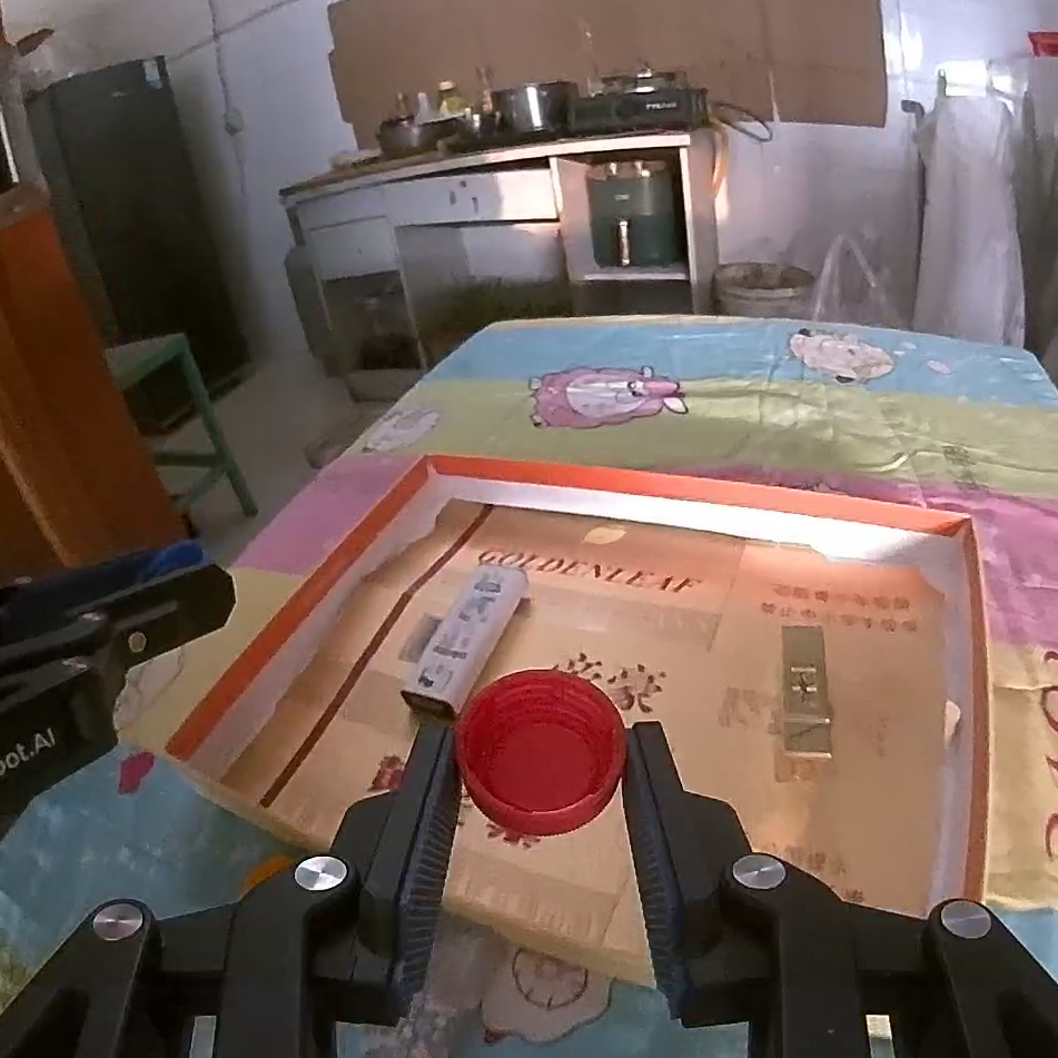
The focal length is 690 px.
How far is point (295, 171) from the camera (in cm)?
220.0
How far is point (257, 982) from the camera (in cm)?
5.3
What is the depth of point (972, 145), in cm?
92.1
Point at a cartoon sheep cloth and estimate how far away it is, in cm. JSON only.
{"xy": [586, 396], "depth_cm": 49.9}
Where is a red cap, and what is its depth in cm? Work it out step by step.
Location: (536, 743)
Edge pixels: (540, 670), (540, 836)
Size in the image = 836 - 670 = 166 px
Real size: about 3.0 cm
Distance from the camera = focal length * real size / size in the image = 690 * 3.0 / 166 = 12.5 cm
